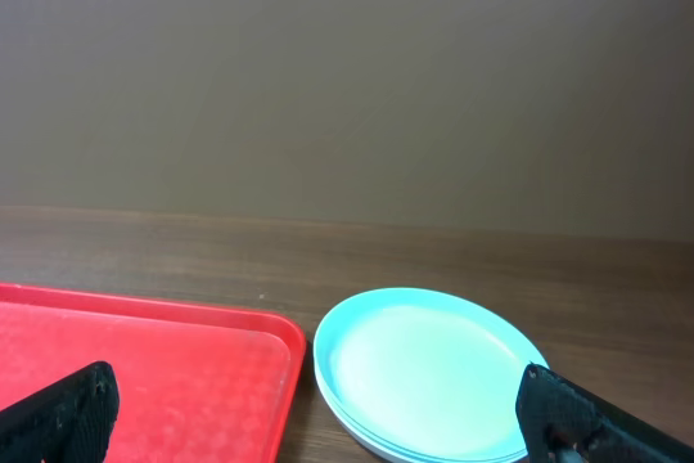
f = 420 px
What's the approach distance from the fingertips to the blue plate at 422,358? About 20.8 centimeters along the axis.
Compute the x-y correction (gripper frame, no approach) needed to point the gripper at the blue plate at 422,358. Shift 8.8 centimeters to the right and 17.7 centimeters down.
